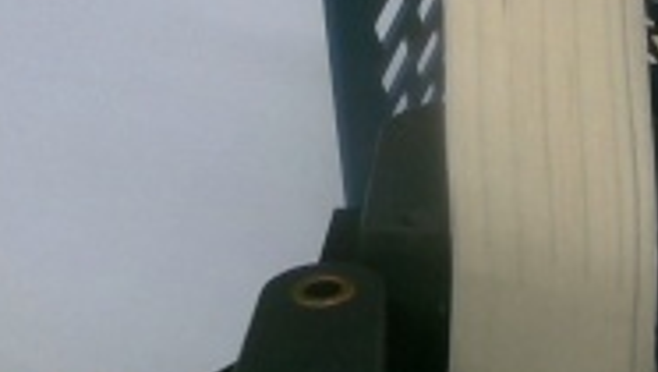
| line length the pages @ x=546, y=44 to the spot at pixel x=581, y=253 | 2.1cm |
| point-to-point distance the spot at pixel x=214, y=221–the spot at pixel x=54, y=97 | 10.8cm |
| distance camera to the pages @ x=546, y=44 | 7.3cm |
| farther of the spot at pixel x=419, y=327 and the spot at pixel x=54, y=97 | the spot at pixel x=54, y=97 |
